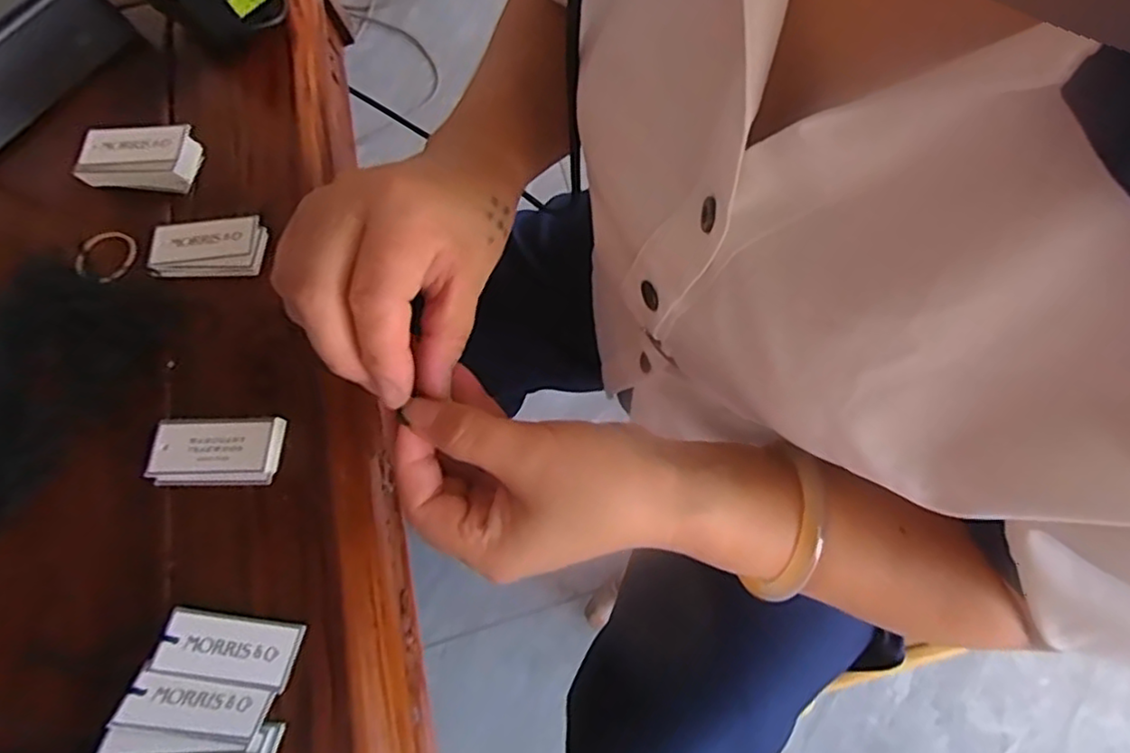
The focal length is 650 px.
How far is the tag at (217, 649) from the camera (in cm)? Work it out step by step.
Edge pixels: (162, 636), (296, 659)
Physical span ~ 5.9 cm
Apparent span = sqrt((296 - 162)**2 + (659 - 636)**2) = 136 px
Depth = focal length * physical span / apparent span = 650 * 5.9 / 136 = 28.2 cm
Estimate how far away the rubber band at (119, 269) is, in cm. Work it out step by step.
Edge pixels: (75, 257), (138, 257)
Physical span ~ 3.5 cm
Apparent span = 138 - 75 = 63 px
Depth = focal length * physical span / apparent span = 650 * 3.5 / 63 = 36.1 cm
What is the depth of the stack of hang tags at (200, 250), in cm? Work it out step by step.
Edge pixels: (149, 250), (267, 245)
Physical span ~ 6.5 cm
Apparent span = sqrt((267 - 149)**2 + (250 - 245)**2) = 118 px
Depth = focal length * physical span / apparent span = 650 * 6.5 / 118 = 35.8 cm
